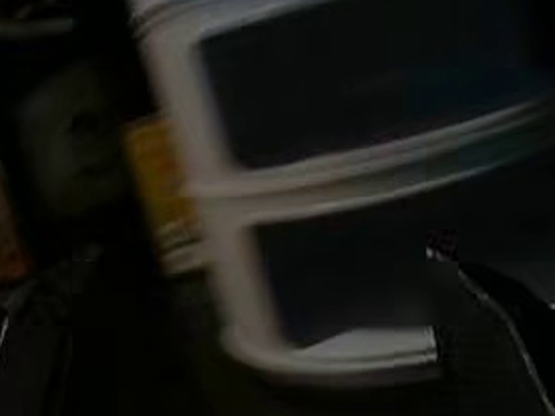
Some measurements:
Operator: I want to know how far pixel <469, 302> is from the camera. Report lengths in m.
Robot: The camera is 0.100 meters from pixel <469, 302>.
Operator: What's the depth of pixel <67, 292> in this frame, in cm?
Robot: 9.3 centimeters.
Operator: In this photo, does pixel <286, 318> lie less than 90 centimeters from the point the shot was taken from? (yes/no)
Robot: Yes.
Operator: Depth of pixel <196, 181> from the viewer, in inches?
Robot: Pixel <196, 181> sits about 17.6 inches away.
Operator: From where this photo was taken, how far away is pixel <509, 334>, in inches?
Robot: The camera is 3.5 inches from pixel <509, 334>.
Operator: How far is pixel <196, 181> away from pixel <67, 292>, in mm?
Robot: I get 356 millimeters.
